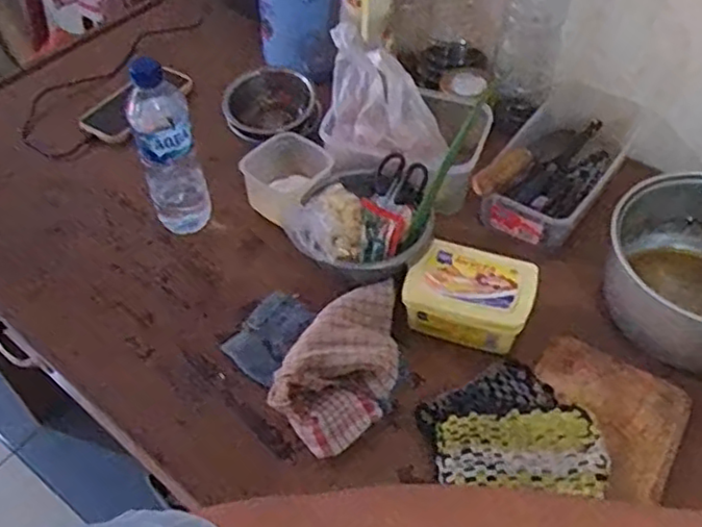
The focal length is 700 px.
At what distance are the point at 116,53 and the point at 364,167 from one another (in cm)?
55.0

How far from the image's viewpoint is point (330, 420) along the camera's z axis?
660mm

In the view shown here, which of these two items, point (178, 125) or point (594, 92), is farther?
point (594, 92)

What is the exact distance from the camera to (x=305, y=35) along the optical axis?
101.5 cm

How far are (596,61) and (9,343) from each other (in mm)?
833

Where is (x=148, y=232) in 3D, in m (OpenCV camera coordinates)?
(-0.254, -0.039, 0.873)

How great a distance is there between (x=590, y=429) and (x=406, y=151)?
387 mm

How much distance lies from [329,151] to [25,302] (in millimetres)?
442

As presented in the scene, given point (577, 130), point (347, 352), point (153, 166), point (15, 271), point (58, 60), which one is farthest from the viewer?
point (58, 60)

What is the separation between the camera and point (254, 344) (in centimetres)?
74.8

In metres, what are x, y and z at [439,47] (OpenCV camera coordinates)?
(0.128, -0.314, 1.013)

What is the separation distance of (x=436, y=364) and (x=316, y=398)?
0.14 m

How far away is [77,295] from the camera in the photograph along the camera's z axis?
0.87 metres

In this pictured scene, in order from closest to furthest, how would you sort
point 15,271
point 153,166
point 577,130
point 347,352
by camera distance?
1. point 347,352
2. point 153,166
3. point 15,271
4. point 577,130

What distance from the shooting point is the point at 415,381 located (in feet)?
2.38

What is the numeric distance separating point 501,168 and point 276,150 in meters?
0.28

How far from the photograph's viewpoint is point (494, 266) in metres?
0.75

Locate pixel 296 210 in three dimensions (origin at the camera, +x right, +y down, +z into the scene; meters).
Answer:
(-0.057, -0.054, 0.720)

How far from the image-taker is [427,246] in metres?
0.77

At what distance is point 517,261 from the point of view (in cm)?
75.4

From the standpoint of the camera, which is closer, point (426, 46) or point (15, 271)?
point (15, 271)

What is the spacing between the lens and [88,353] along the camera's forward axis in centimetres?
85.0

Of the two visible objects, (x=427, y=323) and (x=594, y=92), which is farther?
(x=594, y=92)
